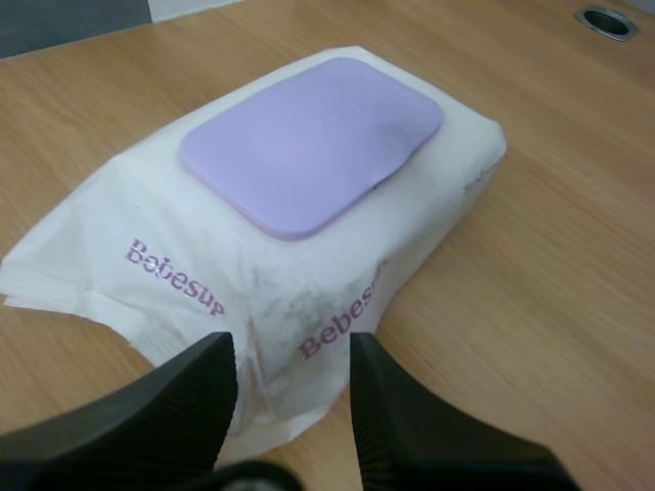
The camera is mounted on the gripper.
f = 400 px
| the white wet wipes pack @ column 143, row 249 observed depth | 15 cm |
